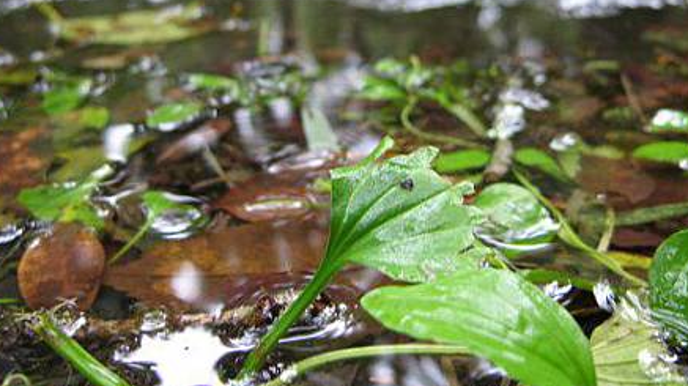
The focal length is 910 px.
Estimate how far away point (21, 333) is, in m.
0.219
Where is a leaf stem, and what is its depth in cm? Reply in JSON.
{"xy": [342, 358], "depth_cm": 20.9}
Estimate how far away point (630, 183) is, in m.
0.291
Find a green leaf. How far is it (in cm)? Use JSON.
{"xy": [386, 227], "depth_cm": 21.0}
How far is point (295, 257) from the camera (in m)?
0.253
